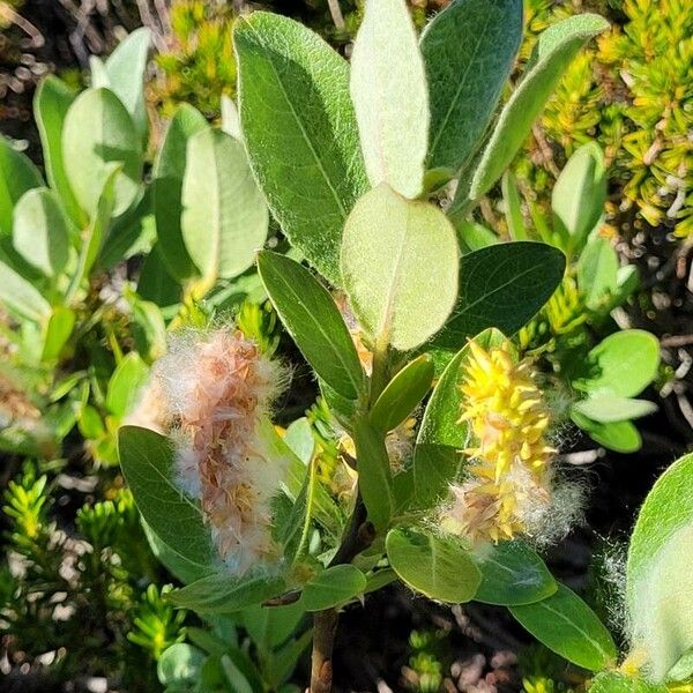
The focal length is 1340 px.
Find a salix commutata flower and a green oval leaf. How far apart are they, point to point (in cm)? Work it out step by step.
Salix commutata flower: pixel (222, 438), depth: about 22.4 cm
Green oval leaf: pixel (300, 132), depth: about 23.0 cm
Offset across the image: about 5.4 cm
Depth offset = 23.0 - 22.4 = 0.6 cm
Total distance = sqrt(offset across the image^2 + depth offset^2) = sqrt(5.4^2 + 0.6^2) = 5.4 cm
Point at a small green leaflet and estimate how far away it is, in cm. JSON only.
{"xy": [312, 322], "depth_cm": 22.7}
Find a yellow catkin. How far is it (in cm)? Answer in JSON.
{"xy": [501, 449], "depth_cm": 21.1}
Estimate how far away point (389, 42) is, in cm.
20.3
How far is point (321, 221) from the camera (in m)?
0.234
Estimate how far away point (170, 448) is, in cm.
25.1
